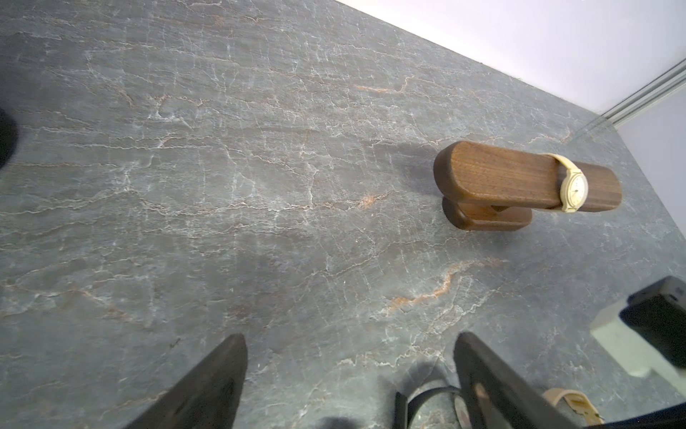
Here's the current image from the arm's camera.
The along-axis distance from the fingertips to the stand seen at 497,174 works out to 14.1 centimetres.
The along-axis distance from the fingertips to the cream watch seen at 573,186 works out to 15.6 centimetres.
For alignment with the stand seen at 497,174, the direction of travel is right.
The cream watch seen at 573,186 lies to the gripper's right.
